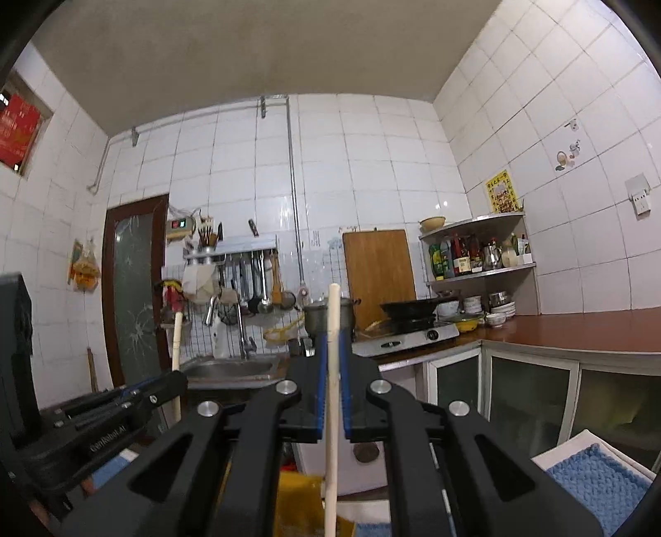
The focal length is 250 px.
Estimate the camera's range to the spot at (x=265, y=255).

Approx. 148 cm.

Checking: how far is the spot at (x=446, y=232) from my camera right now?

Approx. 150 cm.

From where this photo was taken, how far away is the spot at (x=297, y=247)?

Approx. 155 cm.

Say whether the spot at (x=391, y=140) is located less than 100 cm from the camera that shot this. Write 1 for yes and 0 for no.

0

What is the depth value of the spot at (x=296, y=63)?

Approx. 140 cm.

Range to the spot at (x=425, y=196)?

Approx. 173 cm.

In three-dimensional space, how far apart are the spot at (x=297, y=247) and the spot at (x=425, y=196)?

Approx. 101 cm.

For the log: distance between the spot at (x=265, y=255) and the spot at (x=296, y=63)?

Approx. 144 cm.

